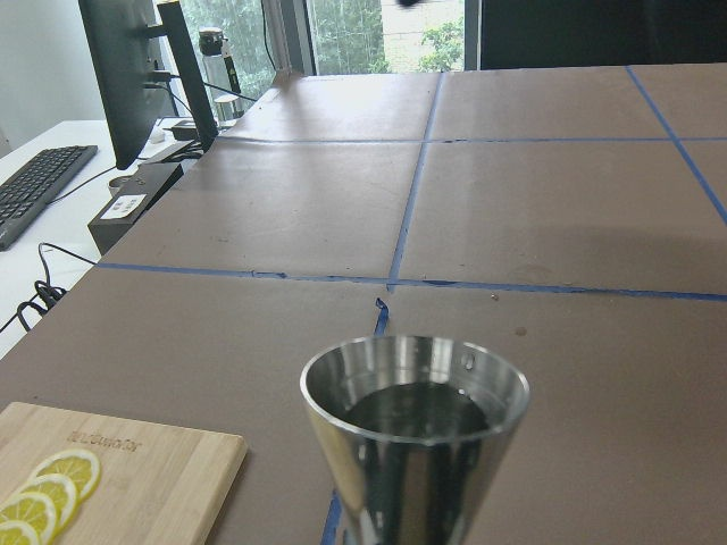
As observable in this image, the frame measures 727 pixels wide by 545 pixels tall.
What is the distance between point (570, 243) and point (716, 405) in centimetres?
25.5

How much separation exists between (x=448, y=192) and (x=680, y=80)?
0.638 metres

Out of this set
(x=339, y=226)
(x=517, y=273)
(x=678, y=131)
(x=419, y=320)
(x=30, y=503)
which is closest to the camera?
(x=30, y=503)

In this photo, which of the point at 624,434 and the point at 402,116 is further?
the point at 402,116

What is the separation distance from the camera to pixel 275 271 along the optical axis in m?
0.653

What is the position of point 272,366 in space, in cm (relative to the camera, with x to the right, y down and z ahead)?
(-9.1, 9.0, 52.5)

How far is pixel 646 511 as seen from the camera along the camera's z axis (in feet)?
1.231

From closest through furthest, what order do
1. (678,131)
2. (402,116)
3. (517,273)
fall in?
(517,273)
(678,131)
(402,116)

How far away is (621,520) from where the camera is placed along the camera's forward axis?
0.372 metres

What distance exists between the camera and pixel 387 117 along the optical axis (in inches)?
40.79

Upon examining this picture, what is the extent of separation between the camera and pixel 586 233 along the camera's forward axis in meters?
0.658

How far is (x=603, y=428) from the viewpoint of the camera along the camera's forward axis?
0.434m

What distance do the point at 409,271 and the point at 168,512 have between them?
358 mm

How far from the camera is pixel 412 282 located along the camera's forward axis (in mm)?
611

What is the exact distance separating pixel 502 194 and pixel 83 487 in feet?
1.999

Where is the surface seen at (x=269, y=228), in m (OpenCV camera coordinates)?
(-0.131, -0.065, 0.736)

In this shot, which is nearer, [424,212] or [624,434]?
[624,434]

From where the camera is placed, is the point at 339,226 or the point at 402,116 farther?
the point at 402,116

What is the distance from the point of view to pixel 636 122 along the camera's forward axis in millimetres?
911

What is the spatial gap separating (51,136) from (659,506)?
1573 millimetres

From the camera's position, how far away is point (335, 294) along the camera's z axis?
0.607 m

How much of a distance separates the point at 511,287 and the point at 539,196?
21.2 centimetres

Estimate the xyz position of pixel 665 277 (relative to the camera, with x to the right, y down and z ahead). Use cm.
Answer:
(32.9, 0.2, 57.7)
